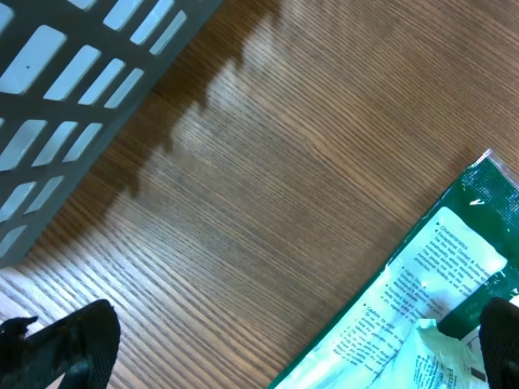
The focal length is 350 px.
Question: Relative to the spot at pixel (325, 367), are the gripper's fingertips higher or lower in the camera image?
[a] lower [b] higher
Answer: b

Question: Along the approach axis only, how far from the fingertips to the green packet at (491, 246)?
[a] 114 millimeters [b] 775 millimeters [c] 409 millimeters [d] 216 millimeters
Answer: a

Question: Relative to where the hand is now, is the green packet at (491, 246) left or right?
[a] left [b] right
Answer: b

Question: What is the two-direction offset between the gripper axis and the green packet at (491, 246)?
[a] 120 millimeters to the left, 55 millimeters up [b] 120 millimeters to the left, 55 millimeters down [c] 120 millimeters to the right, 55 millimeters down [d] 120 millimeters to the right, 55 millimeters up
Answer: c

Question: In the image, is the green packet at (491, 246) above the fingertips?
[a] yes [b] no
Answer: a

